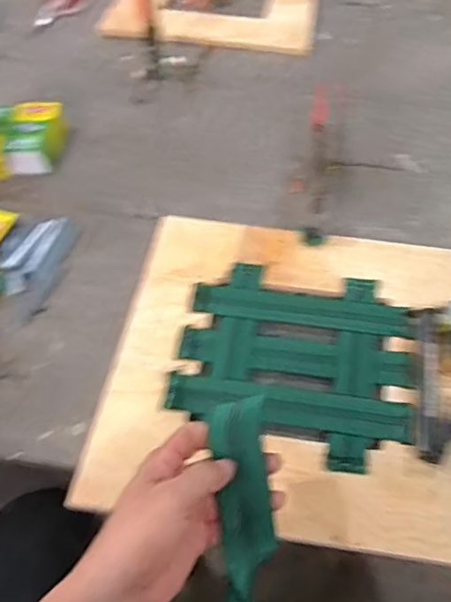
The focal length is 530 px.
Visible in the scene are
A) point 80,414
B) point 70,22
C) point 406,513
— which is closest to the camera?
point 406,513

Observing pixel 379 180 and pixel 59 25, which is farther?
pixel 59 25

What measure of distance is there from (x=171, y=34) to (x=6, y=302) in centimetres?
65.3

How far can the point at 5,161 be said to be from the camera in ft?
2.79

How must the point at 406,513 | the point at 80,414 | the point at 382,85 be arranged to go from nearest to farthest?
the point at 406,513
the point at 80,414
the point at 382,85

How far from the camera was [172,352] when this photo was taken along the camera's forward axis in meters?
0.67

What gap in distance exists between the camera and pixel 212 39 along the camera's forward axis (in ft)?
3.46

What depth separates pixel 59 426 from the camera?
25.66 inches

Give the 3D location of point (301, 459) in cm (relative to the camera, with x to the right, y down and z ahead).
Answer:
(8.5, 17.2, 58.9)

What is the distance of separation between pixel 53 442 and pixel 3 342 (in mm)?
151

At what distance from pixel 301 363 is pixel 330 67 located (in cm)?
66.2

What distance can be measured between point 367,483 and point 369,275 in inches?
10.71

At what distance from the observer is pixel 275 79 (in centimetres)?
99.4

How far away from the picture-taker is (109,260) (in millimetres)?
768

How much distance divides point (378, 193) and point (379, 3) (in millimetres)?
584

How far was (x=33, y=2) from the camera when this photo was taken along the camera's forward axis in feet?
3.91

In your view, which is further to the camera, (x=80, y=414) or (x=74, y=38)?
(x=74, y=38)

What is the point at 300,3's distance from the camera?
113.5cm

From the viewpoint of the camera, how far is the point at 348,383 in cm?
63.6

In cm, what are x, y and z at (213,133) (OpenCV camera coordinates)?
(-2.1, -29.5, 91.0)

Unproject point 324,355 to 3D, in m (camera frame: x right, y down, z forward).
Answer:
(0.126, 0.068, 0.660)

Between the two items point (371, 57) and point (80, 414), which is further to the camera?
point (371, 57)

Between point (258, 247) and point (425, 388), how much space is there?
0.29 metres
